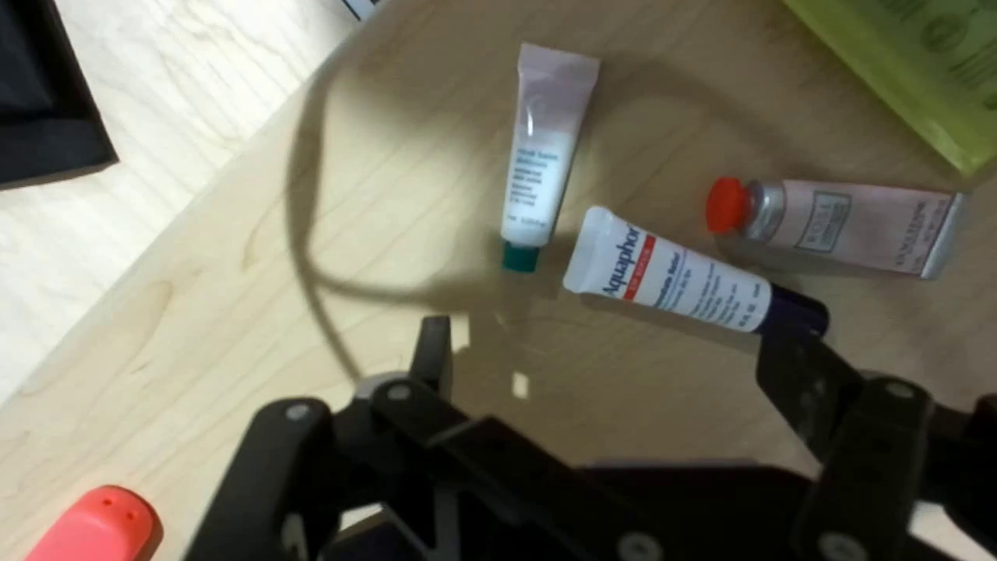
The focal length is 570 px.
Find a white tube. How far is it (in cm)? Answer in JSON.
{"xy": [545, 157], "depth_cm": 18.0}
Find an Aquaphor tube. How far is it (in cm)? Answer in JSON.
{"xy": [678, 276], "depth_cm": 18.0}
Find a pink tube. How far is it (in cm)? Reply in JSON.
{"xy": [857, 222], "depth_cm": 17.6}
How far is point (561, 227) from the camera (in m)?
0.19
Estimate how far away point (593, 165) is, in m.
0.19
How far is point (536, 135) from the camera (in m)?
0.18
